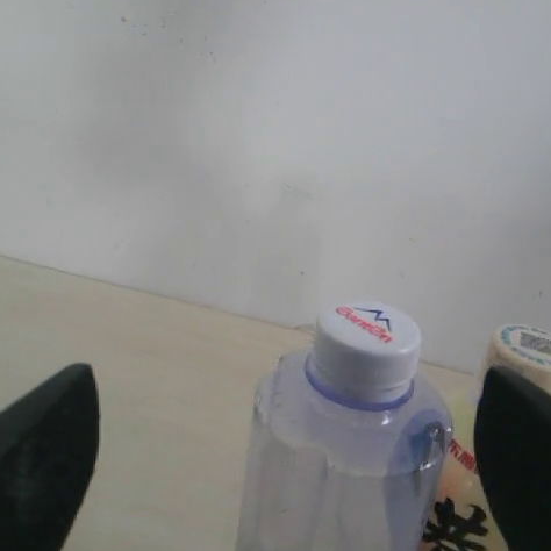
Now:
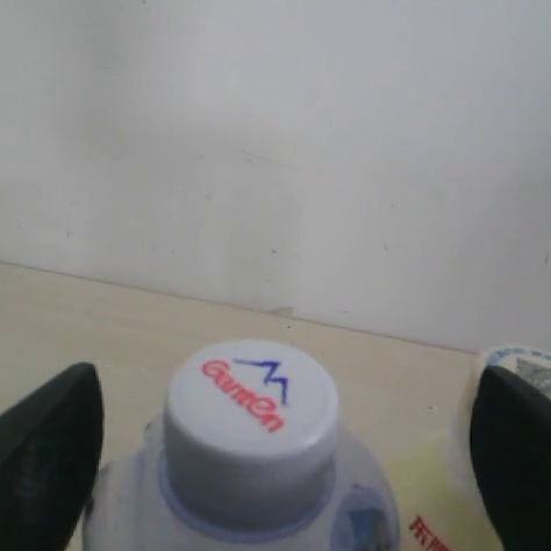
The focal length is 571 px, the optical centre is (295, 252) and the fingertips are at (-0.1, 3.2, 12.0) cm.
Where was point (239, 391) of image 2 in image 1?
[362, 322]
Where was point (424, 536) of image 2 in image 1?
[457, 451]
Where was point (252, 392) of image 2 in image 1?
[369, 323]
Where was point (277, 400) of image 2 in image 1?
[385, 328]
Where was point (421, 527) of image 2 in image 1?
[454, 445]
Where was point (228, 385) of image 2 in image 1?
[354, 319]
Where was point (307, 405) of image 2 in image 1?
[403, 332]
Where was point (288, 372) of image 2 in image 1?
[389, 316]
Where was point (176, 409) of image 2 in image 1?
[326, 329]
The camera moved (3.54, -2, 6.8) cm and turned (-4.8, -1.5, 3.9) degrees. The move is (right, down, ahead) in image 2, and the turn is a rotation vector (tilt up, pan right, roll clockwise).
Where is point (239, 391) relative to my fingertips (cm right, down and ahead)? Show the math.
Same point in image 1: (362, 322)
Lens distortion: small
Corrected for the turn = (362, 322) rotated by (4.8, 1.5, -3.9) degrees = (380, 269)
Shift in x = 380 - 239 = 141 px
Pixels from centre = 380 - 295 = 85 px
Depth = (focal length * move right - pixels from centre * move ahead) / shift = (571 * 3.54 - 85 * 6.8) / 141 = (2021.34 - 578) / 141 = 1443.34 / 141 = 10.2 cm
Right of the camera = (x - centre x) * depth / focal length = (239 - 295) * 10.2 / 571 = -1.0 cm
Down from the camera = (y - centre y) * depth / focal length = (391 - 252) * 10.2 / 571 = 2.5 cm
Offset = (right, down, depth) - fingertips = (-1.0, 2.5, 10.2) - (-0.1, 3.2, 12.0) = (-0.9, -0.7, -1.8) cm
Would closing now pinch that exact spot? maybe
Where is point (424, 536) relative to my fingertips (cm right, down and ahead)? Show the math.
Same point in image 1: (457, 451)
Lens distortion: small
Corrected for the turn = (457, 451) rotated by (4.8, 1.5, -3.9) degrees = (480, 388)
Shift in y = 388 - 536 = -148 px
Pixels from centre = 388 - 252 = 136 px
Depth = (focal length * move down - pixels from centre * move ahead) / shift = (571 * (-2) - 136 * 6.8) / (-148) = (-1142 - 924.8) / (-148) = -2066.8 / (-148) = 14.0 cm
Right of the camera = (x - centre x) * depth / focal length = (424 - 295) * 14.0 / 571 = 3.2 cm
Down from the camera = (y - centre y) * depth / focal length = (536 - 252) * 14.0 / 571 = 7.0 cm
Offset = (right, down, depth) - fingertips = (3.2, 7.0, 14.0) - (-0.1, 3.2, 12.0) = (3.3, 3.8, 2.0) cm
Would closing now pinch that exact spot? no
